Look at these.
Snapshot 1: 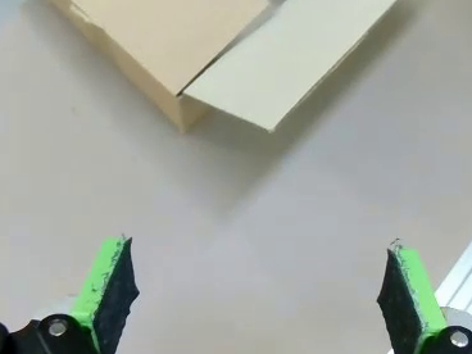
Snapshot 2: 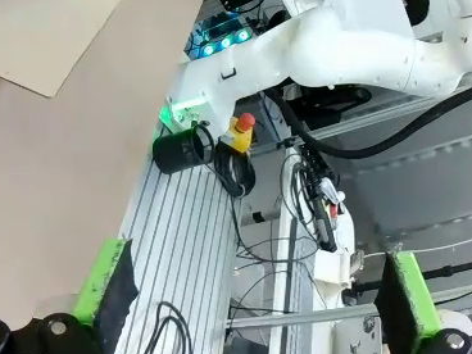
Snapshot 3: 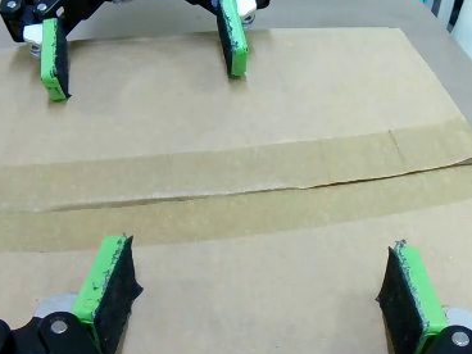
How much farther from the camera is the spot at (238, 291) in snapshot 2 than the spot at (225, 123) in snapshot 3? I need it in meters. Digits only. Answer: 0.889
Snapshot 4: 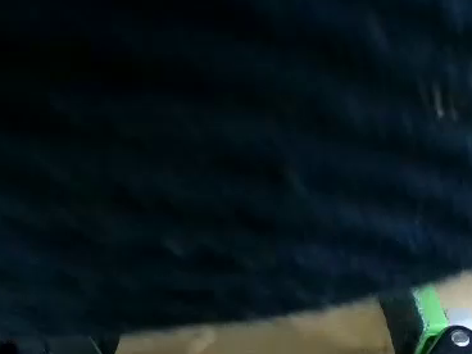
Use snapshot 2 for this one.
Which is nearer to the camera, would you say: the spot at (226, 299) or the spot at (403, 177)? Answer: spot at (226, 299)
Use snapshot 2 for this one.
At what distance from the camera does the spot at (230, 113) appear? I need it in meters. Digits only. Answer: 1.032
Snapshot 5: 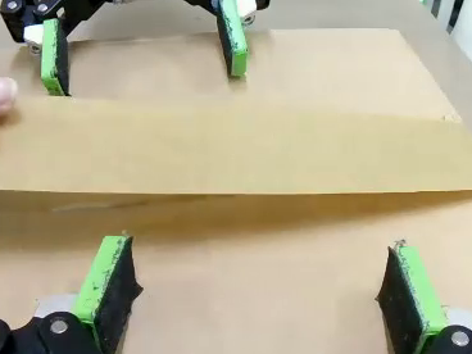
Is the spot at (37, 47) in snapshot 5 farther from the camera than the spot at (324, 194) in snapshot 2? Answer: No
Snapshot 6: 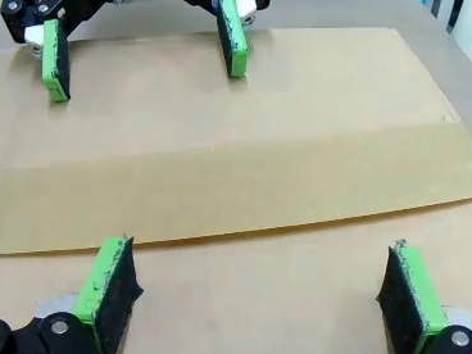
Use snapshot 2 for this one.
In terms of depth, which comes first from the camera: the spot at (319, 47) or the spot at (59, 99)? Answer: spot at (59, 99)
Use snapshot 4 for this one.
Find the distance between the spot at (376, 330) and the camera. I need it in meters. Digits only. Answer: 0.247
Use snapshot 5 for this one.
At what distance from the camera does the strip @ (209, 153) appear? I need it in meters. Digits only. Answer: 0.179
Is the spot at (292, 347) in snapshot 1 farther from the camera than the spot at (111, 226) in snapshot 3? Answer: Yes
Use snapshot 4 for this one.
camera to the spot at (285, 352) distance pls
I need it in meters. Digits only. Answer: 0.240
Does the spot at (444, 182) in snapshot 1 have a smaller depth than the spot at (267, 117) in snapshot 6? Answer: No
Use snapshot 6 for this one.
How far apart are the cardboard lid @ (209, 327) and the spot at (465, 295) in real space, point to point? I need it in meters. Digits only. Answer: 0.089
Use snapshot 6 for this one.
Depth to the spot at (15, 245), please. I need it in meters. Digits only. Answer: 0.162
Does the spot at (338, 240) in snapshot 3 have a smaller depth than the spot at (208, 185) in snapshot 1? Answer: Yes
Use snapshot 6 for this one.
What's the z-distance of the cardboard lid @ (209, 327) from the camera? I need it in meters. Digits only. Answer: 0.143
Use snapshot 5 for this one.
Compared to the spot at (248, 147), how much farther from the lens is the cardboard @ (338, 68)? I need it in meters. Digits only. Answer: 0.059
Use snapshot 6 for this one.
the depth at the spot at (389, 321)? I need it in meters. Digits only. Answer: 0.136
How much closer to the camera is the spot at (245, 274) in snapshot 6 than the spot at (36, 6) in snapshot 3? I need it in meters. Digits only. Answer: 0.058
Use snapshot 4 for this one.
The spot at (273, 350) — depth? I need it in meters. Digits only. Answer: 0.240
